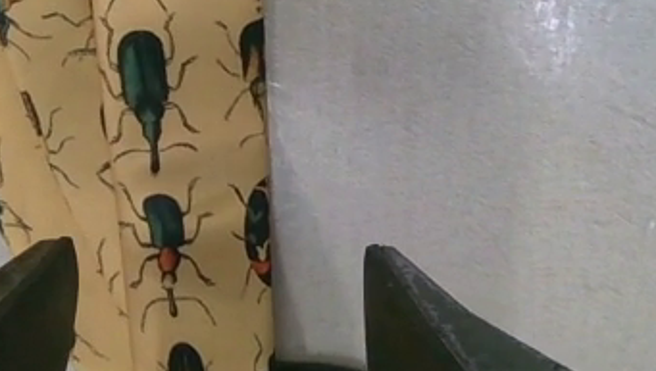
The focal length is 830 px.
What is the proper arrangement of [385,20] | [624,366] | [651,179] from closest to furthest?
1. [385,20]
2. [651,179]
3. [624,366]

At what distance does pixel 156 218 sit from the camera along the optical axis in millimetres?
181

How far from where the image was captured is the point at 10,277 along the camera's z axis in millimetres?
117

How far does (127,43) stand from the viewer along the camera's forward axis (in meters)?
0.16

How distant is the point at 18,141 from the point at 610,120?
13.3 cm

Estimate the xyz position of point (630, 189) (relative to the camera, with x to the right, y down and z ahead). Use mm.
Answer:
(70, 1, 202)

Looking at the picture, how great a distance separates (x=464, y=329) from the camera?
10.4cm

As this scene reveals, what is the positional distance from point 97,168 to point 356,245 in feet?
0.21

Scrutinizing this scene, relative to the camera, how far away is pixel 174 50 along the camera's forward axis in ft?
0.55

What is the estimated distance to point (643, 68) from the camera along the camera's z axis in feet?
0.61

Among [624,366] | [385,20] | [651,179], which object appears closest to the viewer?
[385,20]

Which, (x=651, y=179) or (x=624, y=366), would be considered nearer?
(x=651, y=179)

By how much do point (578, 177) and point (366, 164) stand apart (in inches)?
1.96

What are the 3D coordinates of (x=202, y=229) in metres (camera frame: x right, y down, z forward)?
(-0.028, 0.010, 0.185)

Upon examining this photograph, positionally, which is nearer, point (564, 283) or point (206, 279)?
point (206, 279)

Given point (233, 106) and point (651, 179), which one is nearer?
point (233, 106)

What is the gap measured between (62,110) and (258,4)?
0.05m

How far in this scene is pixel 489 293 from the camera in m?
0.21

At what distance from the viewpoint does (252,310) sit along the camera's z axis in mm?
198

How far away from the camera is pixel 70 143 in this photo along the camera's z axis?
180 millimetres

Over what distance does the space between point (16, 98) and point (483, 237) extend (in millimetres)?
114

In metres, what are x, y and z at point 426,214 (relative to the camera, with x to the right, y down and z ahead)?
(0.023, 0.007, 0.201)

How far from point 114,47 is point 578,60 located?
0.10 meters
